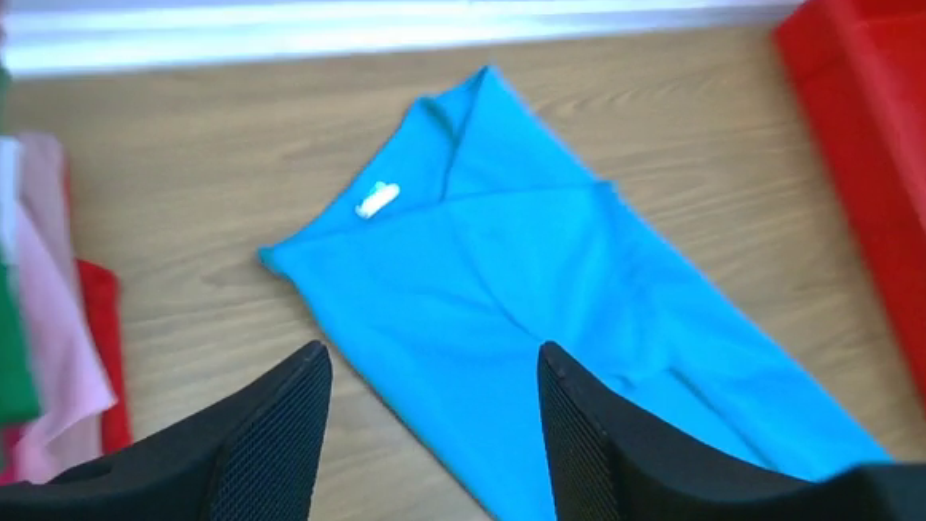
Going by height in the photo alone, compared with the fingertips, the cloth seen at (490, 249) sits higher.
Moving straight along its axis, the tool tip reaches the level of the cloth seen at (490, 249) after 20.1 centimeters.
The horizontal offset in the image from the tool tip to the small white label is 4.1 centimeters to the left.
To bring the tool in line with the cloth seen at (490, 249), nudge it right.
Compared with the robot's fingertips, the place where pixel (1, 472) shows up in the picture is lower.
